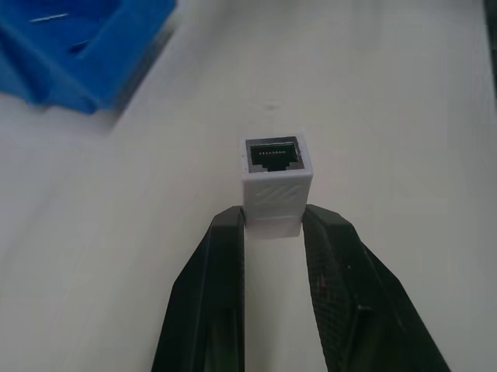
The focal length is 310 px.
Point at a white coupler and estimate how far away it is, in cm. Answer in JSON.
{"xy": [274, 180], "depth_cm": 8.3}
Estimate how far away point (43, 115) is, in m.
0.206
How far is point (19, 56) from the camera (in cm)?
17.4
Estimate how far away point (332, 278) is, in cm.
6.8
